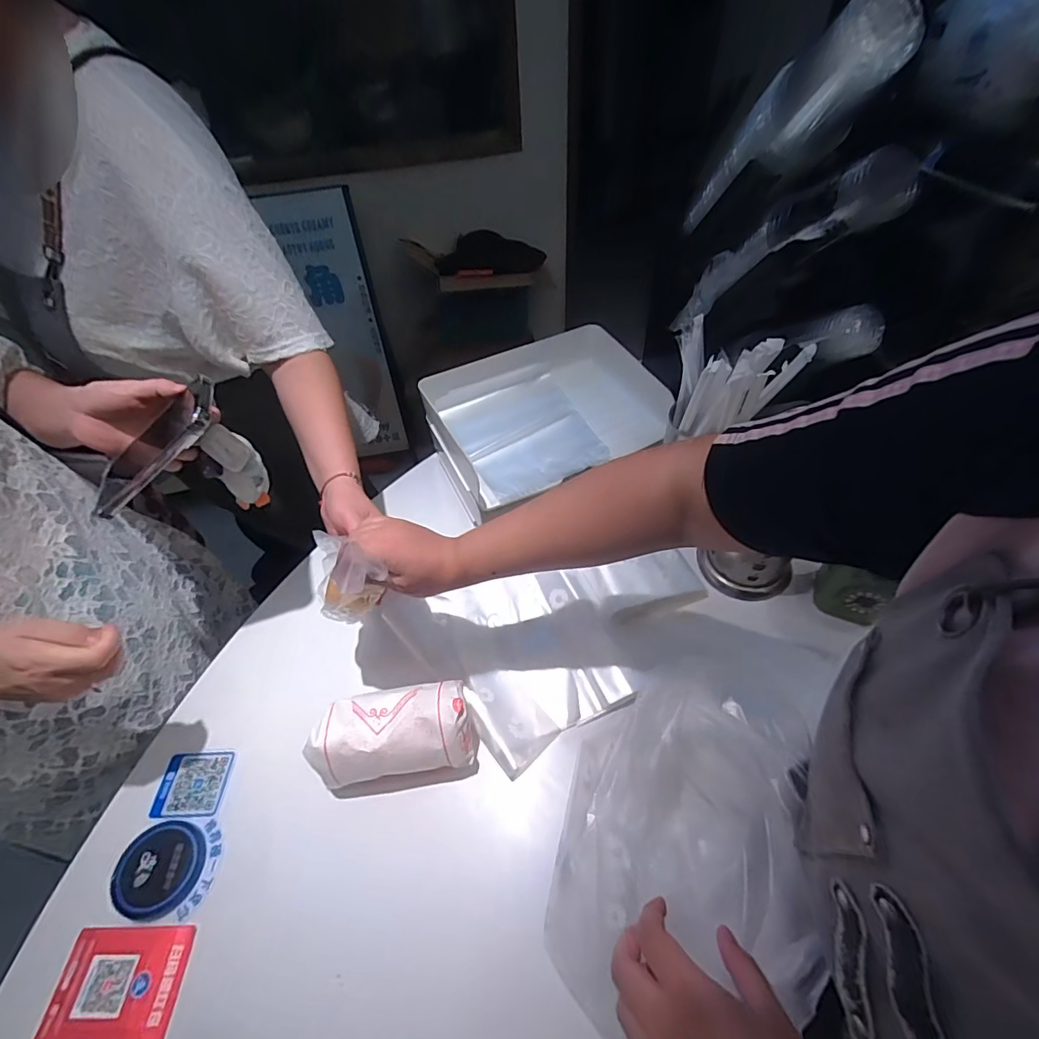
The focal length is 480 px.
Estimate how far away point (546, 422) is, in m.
0.696
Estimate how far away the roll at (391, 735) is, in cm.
52.3
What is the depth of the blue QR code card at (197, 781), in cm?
54.7
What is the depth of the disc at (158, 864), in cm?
49.1
